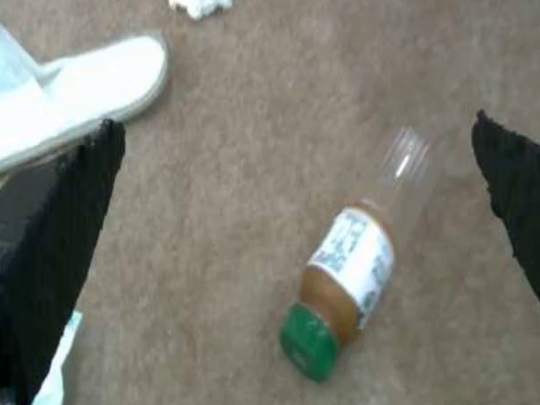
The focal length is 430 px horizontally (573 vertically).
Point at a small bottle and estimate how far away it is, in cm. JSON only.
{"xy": [346, 273], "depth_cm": 30.0}
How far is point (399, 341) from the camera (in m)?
0.326
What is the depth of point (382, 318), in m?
0.335
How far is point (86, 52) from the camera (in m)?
0.500
